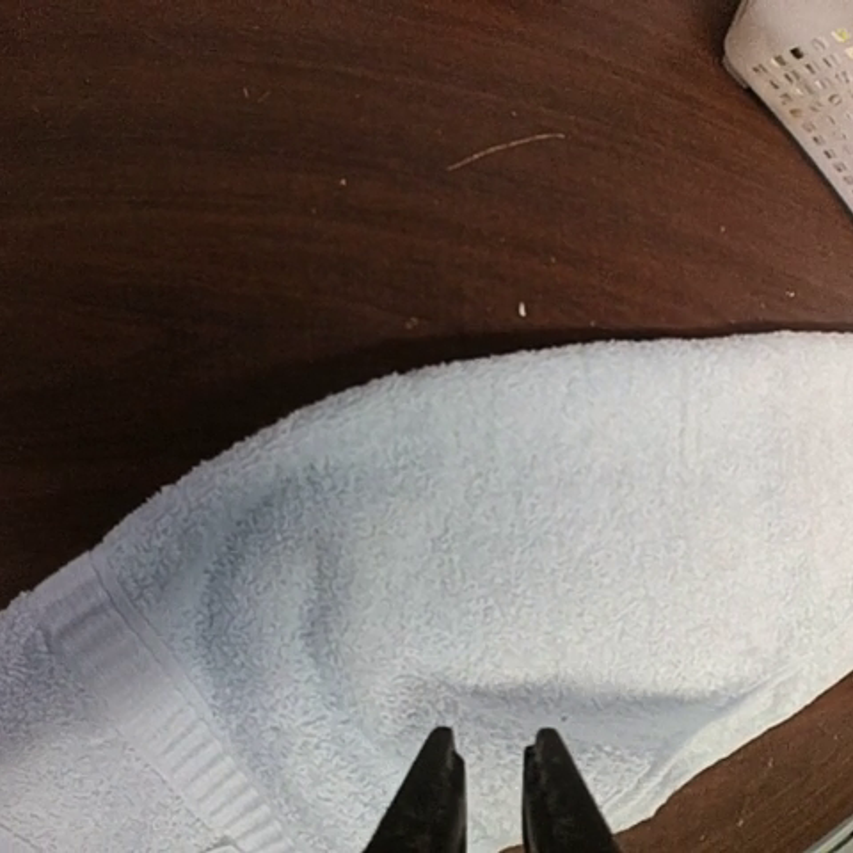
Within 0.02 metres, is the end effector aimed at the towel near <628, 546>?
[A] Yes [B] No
B

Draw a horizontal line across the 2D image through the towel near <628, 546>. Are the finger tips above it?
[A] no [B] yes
A

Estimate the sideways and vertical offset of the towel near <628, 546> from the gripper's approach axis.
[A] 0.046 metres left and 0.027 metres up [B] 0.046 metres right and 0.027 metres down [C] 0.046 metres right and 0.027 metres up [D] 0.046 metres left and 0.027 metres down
B

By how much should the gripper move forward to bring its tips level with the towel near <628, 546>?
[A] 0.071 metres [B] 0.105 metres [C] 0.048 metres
B

